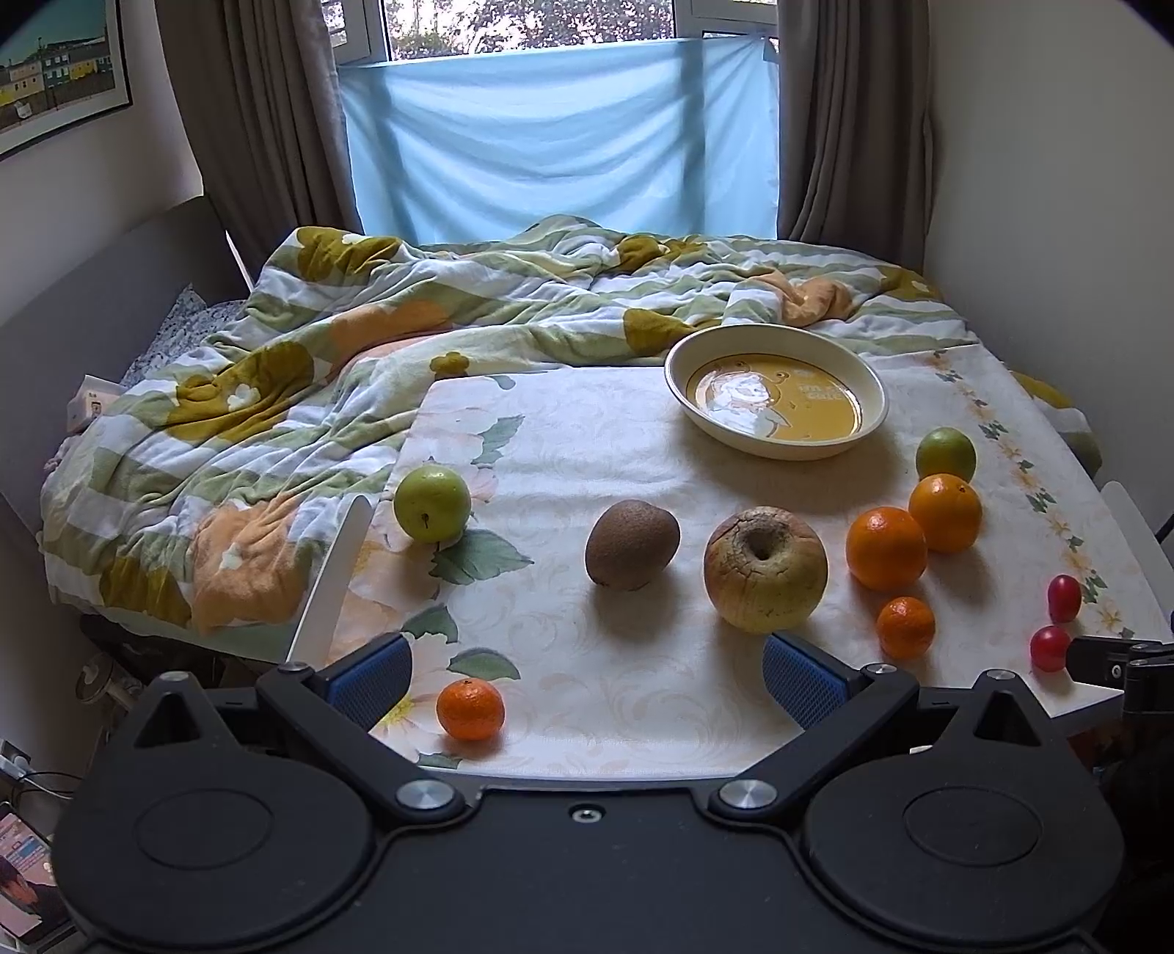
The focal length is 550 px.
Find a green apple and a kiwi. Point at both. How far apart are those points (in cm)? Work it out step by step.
Green apple: at (433, 503), depth ≈ 35.2 cm
Kiwi: at (630, 545), depth ≈ 32.0 cm
Gap across the image ≈ 12.9 cm
Depth gap = 35.2 - 32.0 = 3.2 cm
Distance = sqrt(gap across the image^2 + depth gap^2) = sqrt(12.9^2 + 3.2^2) = 13.3 cm
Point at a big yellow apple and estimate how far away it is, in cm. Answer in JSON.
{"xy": [765, 569], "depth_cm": 27.3}
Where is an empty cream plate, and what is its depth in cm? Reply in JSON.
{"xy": [776, 399], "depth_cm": 46.1}
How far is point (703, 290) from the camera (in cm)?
104.1
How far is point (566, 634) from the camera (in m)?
0.32
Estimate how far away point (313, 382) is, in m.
0.93
